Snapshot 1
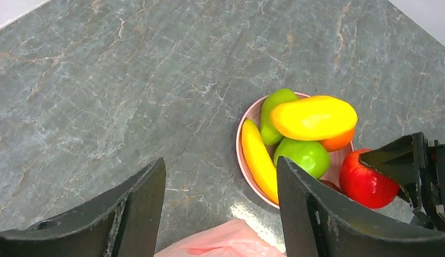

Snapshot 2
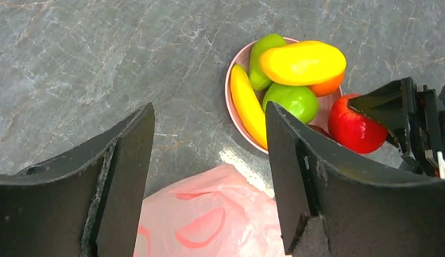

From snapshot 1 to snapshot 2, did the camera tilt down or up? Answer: Down.
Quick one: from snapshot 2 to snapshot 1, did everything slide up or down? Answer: Down.
